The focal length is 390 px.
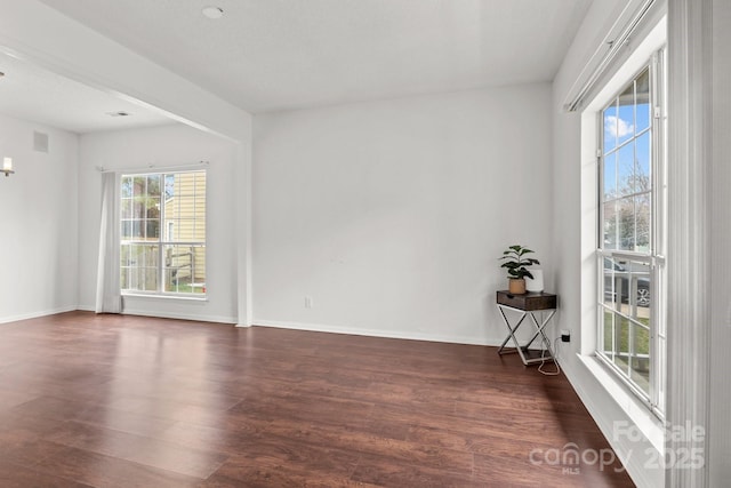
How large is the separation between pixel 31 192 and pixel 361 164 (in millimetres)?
4986

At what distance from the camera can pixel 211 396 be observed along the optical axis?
2.93 metres

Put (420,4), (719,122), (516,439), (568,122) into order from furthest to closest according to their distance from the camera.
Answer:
(568,122)
(420,4)
(516,439)
(719,122)

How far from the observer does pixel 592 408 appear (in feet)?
8.44

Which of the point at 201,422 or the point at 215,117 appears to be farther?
the point at 215,117

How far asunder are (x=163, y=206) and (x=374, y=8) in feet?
15.3

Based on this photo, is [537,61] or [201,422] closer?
[201,422]

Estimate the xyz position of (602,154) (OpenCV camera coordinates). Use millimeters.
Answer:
(1707, -642, 2818)

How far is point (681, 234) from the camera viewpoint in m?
1.31

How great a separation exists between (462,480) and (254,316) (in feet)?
12.9

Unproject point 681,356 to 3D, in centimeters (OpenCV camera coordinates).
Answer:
(105, 37, 130)

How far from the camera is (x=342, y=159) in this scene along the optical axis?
191 inches

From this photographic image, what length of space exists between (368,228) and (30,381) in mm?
3451

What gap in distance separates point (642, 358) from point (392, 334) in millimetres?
2797

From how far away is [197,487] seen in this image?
1.85 m

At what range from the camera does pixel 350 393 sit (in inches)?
117

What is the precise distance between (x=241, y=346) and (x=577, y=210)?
3509mm

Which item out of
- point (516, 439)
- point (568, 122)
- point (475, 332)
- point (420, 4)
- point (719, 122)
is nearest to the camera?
point (719, 122)

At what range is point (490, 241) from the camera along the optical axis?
4312mm

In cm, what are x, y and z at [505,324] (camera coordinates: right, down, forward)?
(153, 88, 429)

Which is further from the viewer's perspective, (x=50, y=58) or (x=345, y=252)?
(x=345, y=252)

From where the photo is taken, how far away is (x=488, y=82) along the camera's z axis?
4.17 metres

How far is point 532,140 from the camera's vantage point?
4.17m
